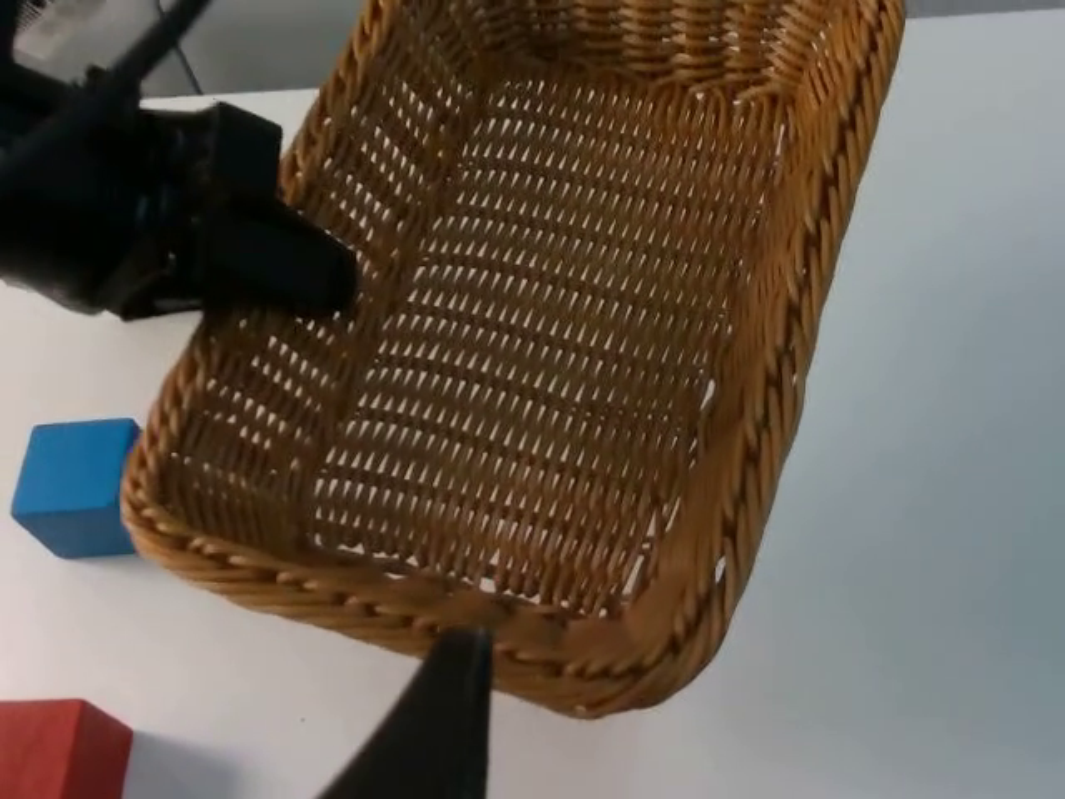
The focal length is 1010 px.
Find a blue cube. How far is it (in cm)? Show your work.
Location: (77, 485)
Endpoints: (71, 558), (77, 422)
Size in pixels = √((77 − 71)² + (558 − 422)²) = 136 px
Actual size ≈ 7.0 cm
Distance = focal length × actual size / size in pixels = 1010 × 7.0 / 136 = 52.0 cm
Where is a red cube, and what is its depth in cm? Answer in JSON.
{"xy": [60, 749], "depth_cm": 41.3}
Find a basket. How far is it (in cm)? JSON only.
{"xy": [549, 382], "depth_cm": 39.5}
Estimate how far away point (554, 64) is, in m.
0.471
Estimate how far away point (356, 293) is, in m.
0.385
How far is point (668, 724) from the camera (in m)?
0.445
